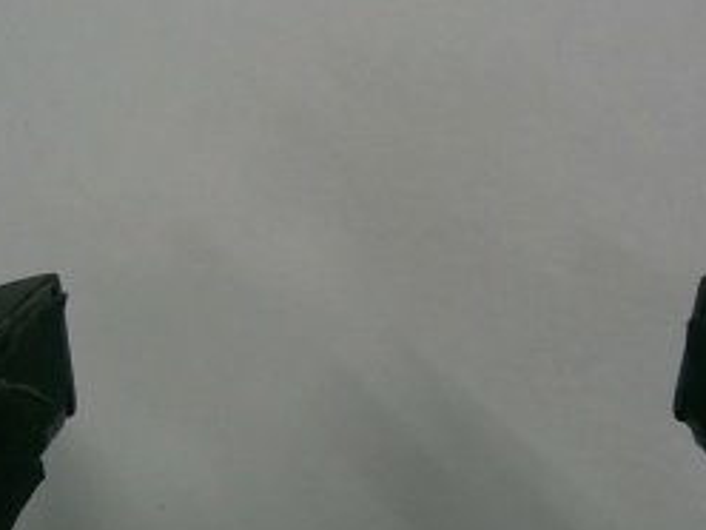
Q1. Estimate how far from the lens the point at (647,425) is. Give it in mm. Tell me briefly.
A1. 147 mm or so.

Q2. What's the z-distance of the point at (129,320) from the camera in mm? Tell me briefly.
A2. Looks like 152 mm.

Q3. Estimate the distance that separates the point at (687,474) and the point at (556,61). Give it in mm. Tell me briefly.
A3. About 117 mm apart.

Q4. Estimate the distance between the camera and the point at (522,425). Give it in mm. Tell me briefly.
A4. Roughly 146 mm.

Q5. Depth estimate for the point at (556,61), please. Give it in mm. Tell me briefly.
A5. Maybe 188 mm.

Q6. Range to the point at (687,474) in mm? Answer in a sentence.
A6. It's 143 mm away.

